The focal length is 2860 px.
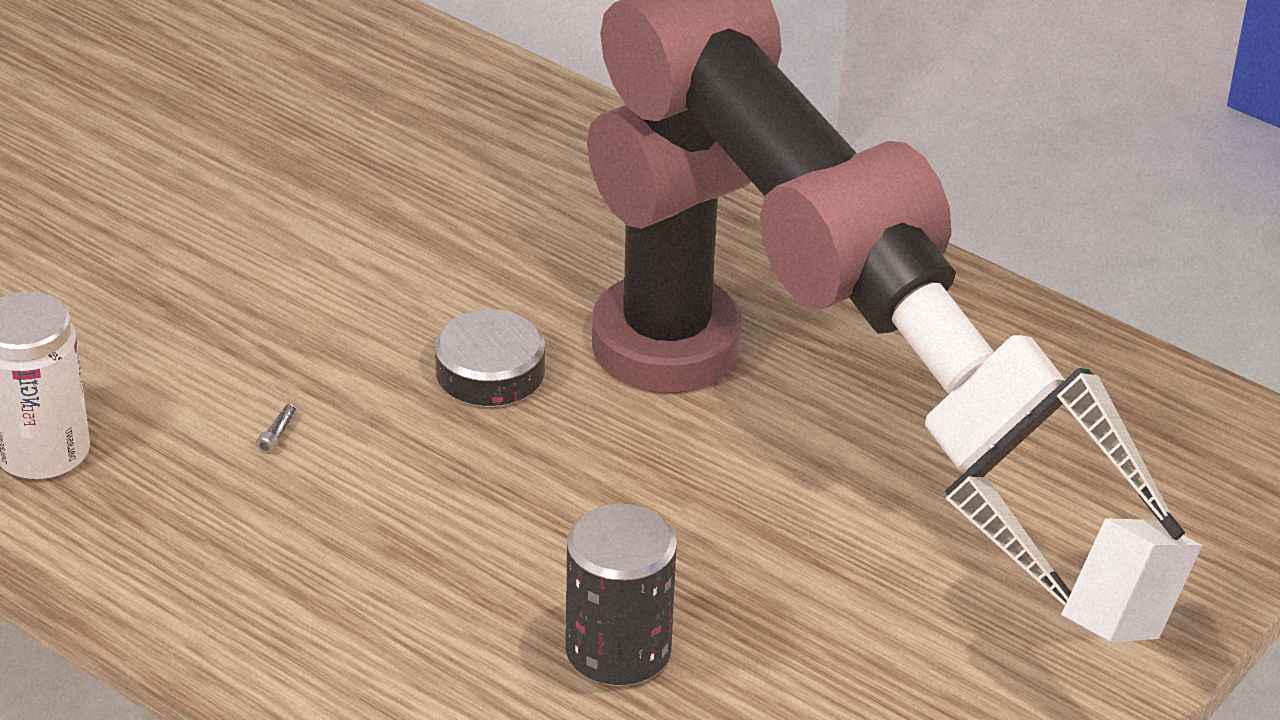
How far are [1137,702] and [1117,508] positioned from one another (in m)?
0.198

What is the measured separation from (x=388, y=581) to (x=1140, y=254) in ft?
5.756

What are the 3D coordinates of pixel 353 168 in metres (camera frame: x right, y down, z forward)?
(-0.244, -0.163, 2.428)

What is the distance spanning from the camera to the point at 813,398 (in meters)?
2.212

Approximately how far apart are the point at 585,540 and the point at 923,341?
0.263 meters

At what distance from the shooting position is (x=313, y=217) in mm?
2374

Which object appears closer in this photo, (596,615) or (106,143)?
(596,615)

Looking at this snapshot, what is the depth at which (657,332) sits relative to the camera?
220.1 cm

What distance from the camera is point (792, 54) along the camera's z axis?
349.1 centimetres

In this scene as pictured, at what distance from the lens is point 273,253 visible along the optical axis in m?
2.335

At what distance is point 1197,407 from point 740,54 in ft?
1.603

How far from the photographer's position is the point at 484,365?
2.177 meters

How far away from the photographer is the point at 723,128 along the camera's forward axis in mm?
1995

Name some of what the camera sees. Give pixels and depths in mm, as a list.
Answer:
- can (620,594): 1909 mm
- bolt (275,430): 2149 mm

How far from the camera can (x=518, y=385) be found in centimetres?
218.3

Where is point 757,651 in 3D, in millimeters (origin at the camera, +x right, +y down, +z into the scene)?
(82, 204, 2000)

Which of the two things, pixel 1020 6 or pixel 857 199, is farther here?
pixel 1020 6

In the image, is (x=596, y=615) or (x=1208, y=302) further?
(x=1208, y=302)
